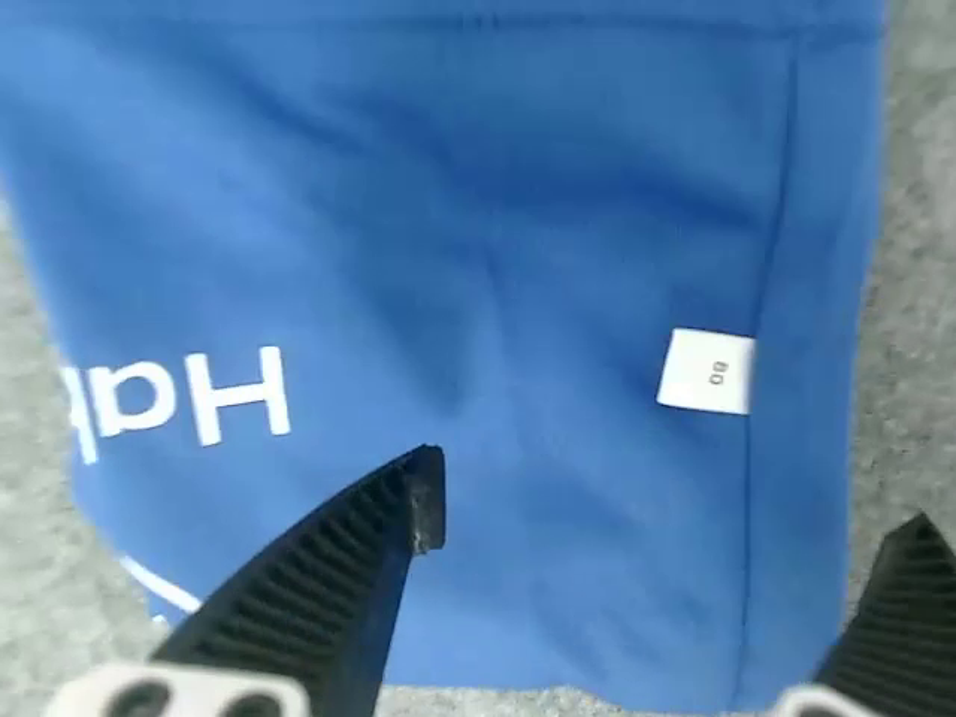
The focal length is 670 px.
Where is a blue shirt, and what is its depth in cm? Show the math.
Location: (495, 268)
Endpoints: (66, 358), (853, 358)
Apparent size = 853 - 66 = 787 px
Actual size ~ 17.1 cm
Depth = focal length * actual size / apparent size = 670 * 17.1 / 787 = 14.6 cm
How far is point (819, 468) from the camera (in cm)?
14.4
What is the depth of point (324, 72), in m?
0.133
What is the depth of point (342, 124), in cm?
13.6
